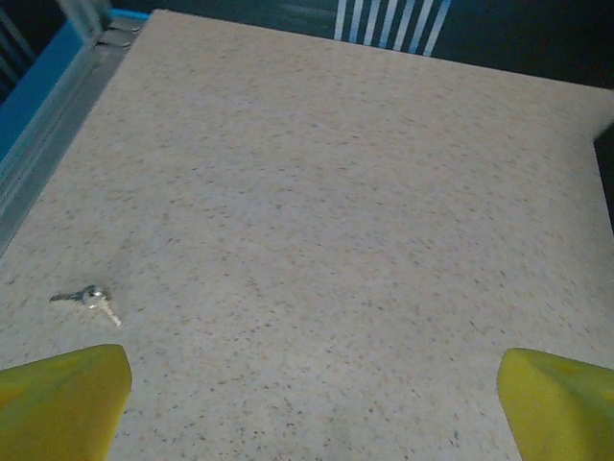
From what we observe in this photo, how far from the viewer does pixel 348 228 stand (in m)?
0.345

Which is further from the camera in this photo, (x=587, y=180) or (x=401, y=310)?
(x=587, y=180)

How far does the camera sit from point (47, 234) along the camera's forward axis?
0.329 m

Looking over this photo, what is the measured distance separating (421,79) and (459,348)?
30.4cm

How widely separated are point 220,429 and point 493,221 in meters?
0.298

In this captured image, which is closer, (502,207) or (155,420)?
(155,420)

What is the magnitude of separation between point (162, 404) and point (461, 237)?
0.288 m

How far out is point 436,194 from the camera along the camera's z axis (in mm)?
366

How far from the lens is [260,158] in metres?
0.375

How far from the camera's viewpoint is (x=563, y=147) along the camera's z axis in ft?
1.312

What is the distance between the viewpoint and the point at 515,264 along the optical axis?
0.336m

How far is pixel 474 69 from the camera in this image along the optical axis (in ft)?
1.467

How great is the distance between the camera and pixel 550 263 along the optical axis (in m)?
0.338

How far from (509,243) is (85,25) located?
558mm

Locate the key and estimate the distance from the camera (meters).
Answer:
(88, 298), 0.299 meters

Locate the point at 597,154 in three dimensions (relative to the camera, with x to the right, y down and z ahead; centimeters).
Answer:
(31.1, -8.1, 39.6)

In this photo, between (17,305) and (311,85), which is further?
(311,85)

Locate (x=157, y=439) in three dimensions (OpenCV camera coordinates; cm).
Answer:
(-10.6, 14.9, 26.4)
